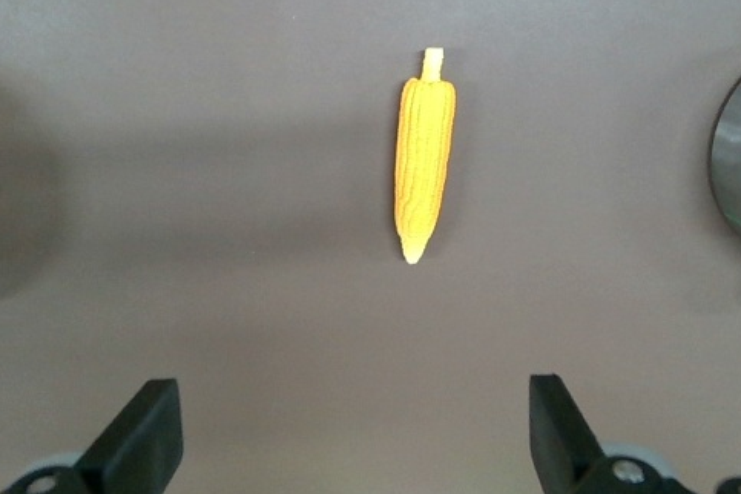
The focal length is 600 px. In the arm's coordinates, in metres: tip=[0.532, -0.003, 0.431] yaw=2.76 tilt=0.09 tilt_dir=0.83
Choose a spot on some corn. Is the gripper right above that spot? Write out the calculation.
Corn: pixel (424, 155)
Going straight down, the gripper lands at: (394, 145)
Offset right in the picture ≈ 0.029 m
Offset up in the picture ≈ -0.007 m
Picture right, in the arm's axes = (cos(yaw), sin(yaw)) = (cos(2.76), sin(2.76)) = (-0.928, 0.372)
Picture up, in the arm's axes = (-sin(yaw), cos(yaw)) = (-0.372, -0.928)
Move = offset right × picture right + offset up × picture up = 0.029 × (-0.928, 0.372) + (-0.007) × (-0.372, -0.928) = (-0.024, 0.017) m
Goal = tip + move = (0.532, -0.003) + (-0.024, 0.017) = (0.508, 0.014) m
Distance to move = √((-0.024)² + 0.017²) = 0.029 m
Lined up (within 0.02 m)? 0.029 ≥ 0.02, so no
